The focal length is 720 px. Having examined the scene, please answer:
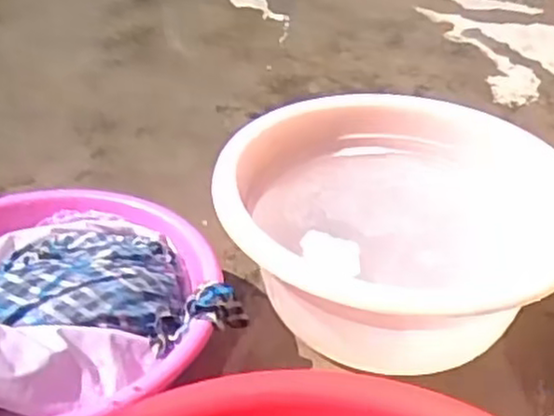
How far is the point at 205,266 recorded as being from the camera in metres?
0.752

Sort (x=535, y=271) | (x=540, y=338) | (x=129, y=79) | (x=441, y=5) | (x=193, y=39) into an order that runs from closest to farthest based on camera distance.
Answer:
(x=535, y=271) → (x=540, y=338) → (x=129, y=79) → (x=193, y=39) → (x=441, y=5)

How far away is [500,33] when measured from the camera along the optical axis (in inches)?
60.44

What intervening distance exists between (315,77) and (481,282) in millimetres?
743

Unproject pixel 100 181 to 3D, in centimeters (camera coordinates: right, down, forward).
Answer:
(-24.6, -3.7, 101.5)

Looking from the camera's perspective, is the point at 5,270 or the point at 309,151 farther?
the point at 309,151

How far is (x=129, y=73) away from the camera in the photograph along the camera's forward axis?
1.312m

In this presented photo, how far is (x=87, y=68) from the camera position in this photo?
1.346 meters

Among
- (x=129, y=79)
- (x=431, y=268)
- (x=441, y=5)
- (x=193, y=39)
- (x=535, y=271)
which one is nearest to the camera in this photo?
(x=535, y=271)

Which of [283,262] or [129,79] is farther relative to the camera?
[129,79]

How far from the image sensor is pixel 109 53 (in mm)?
1393

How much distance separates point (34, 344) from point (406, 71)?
949 mm

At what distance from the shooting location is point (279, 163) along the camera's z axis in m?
0.886

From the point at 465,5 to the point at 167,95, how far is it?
0.807 meters

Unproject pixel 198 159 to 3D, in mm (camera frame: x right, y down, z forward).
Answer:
(-118, -73, 1089)

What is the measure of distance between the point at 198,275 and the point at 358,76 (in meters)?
0.700

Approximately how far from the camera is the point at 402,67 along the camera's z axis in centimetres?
137.5

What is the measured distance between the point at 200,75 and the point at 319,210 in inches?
23.63

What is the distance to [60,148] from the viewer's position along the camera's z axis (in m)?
1.101

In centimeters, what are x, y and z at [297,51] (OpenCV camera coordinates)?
(4.0, -31.1, 142.2)

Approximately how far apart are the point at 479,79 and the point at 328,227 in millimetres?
701

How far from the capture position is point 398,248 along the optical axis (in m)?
0.760

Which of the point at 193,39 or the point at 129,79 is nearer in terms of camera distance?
the point at 129,79
